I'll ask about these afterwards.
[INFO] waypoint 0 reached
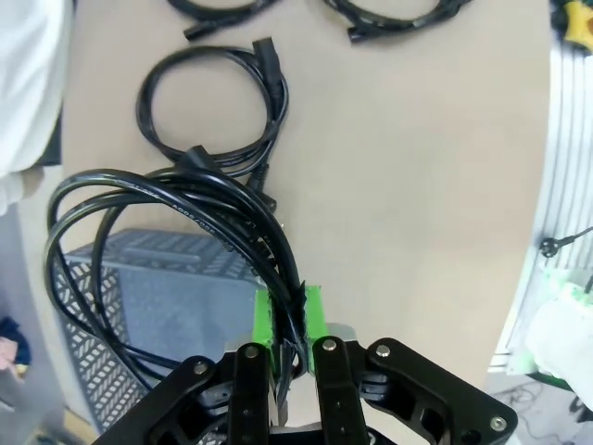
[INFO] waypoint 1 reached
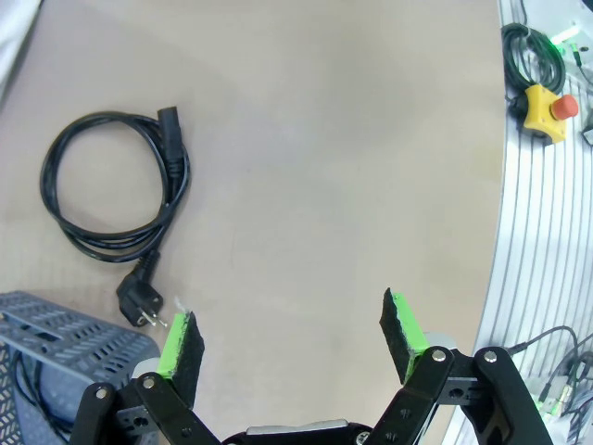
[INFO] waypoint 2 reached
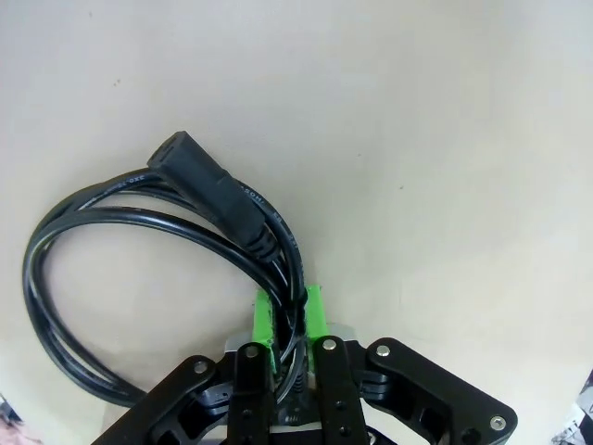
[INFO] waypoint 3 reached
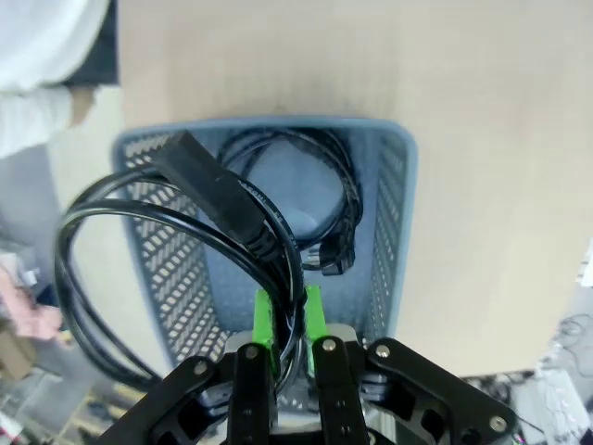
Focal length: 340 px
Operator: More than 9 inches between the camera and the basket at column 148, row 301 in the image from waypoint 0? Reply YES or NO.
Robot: YES.
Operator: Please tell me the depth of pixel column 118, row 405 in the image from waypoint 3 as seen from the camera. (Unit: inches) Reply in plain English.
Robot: The depth is 93.2 inches.
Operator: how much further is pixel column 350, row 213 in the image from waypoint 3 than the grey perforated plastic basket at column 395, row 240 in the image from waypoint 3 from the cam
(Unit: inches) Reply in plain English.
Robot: Roughly 3.7 inches.
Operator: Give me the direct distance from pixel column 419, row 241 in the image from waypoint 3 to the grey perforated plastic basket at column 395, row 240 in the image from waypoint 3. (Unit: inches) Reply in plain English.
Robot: About 5.1 inches.
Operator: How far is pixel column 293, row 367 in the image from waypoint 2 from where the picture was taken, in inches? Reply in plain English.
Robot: Close to 5.8 inches.
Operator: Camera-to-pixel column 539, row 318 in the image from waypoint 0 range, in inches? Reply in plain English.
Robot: 19.8 inches from the camera.
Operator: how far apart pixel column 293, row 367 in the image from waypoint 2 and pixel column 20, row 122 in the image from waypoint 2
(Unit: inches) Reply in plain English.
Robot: I get 7.0 inches.
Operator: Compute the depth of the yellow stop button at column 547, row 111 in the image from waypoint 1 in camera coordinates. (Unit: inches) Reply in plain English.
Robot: 16.0 inches or so.
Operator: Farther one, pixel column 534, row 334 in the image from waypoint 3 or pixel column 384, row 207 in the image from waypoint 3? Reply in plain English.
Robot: Pixel column 534, row 334 in the image from waypoint 3 is farther.
